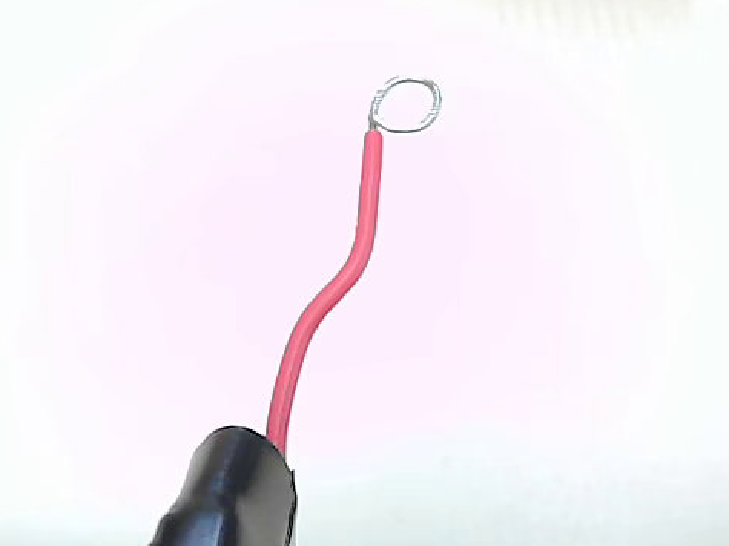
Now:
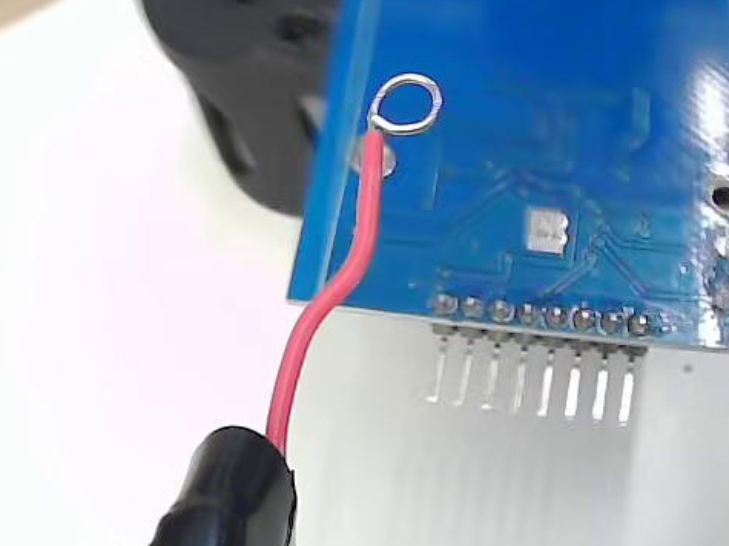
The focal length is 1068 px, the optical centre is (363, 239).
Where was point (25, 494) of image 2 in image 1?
[106, 96]
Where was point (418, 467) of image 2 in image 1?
[493, 3]
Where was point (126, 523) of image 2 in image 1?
[222, 94]
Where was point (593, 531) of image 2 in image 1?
[656, 37]
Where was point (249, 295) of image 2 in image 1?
out of view
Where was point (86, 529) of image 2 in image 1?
[179, 109]
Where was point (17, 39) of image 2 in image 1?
out of view
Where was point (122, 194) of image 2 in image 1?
out of view
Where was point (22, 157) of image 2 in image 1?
out of view
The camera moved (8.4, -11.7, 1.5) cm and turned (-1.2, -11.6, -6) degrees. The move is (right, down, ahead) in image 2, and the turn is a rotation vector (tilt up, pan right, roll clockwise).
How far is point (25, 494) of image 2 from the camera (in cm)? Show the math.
Same point in image 1: (106, 96)
Lens distortion: too large to triangulate
Depth ~ 26.5 cm
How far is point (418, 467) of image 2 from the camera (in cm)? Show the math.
Same point in image 1: (493, 3)
Lens distortion: too large to triangulate
Depth ~ 24.9 cm
